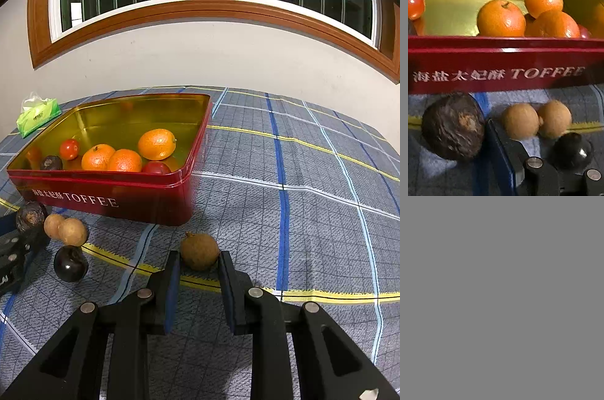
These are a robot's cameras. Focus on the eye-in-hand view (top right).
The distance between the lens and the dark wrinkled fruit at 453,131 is ten centimetres.
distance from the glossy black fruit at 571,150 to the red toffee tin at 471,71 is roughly eight centimetres
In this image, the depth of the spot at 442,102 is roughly ten centimetres.
